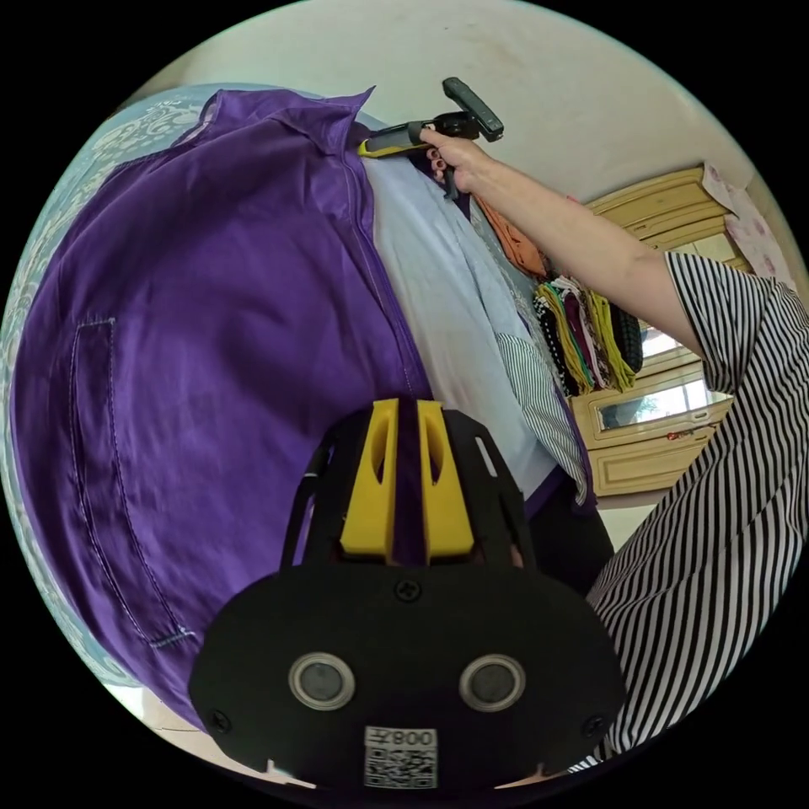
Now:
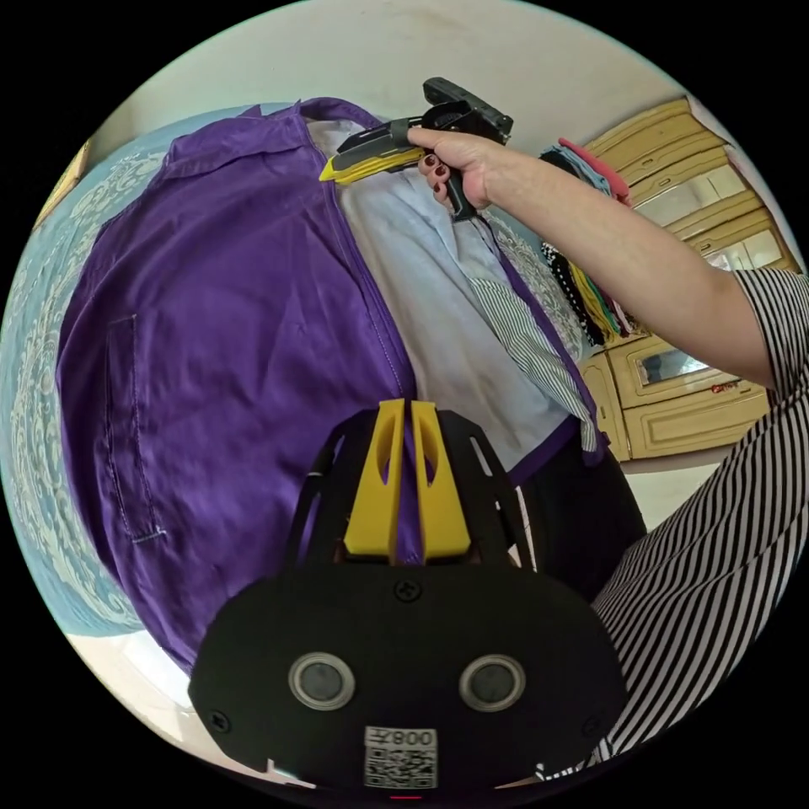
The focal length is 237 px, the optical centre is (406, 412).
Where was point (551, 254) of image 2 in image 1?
[540, 307]
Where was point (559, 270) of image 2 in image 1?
[546, 324]
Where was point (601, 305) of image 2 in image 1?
[580, 361]
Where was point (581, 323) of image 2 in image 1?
[560, 374]
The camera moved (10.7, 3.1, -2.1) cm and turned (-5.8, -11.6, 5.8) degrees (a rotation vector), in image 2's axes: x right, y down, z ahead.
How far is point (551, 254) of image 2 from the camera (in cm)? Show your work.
In image 1: (540, 307)
Lens distortion: too large to triangulate
Depth by eye ≈ 64.4 cm
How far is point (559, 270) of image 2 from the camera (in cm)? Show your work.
In image 1: (546, 324)
Lens distortion: too large to triangulate
Depth by eye ≈ 64.9 cm
